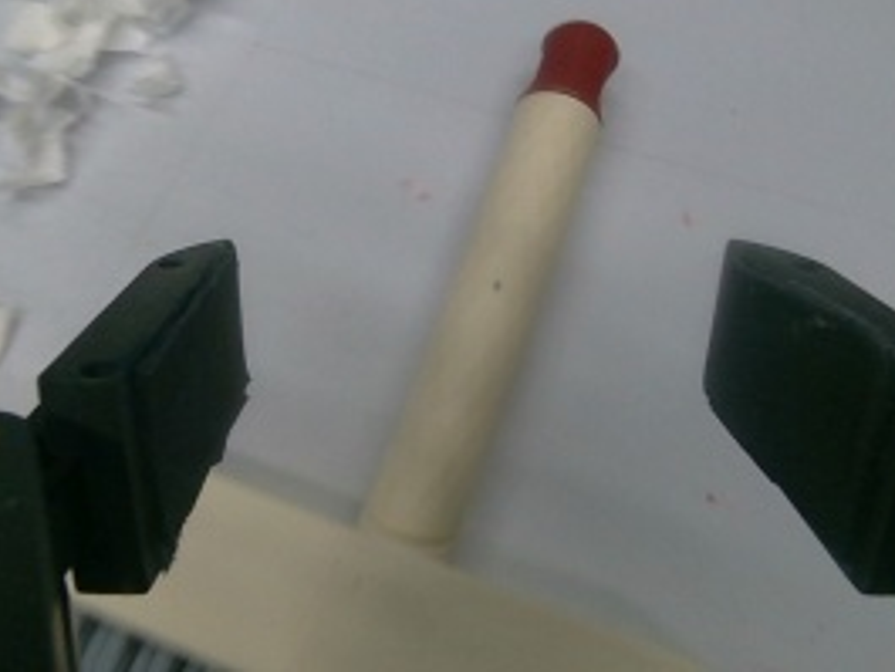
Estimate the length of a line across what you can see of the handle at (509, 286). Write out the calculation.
Actual size ~ 2.2 cm
Edge pixels: (458, 267), (543, 299)
Size in pixels = sqrt((543 - 458)**2 + (299 - 267)**2) = 91 px
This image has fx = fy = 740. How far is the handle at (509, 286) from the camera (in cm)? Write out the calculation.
Distance = focal length * actual size / size in pixels = 740 * 2.2 / 91 = 17.9 cm
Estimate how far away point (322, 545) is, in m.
0.140
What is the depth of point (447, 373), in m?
0.168
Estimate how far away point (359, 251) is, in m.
0.191
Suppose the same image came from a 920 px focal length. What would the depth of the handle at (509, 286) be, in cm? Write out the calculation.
Distance = focal length * actual size / size in pixels = 920 * 2.2 / 91 = 22.2 cm
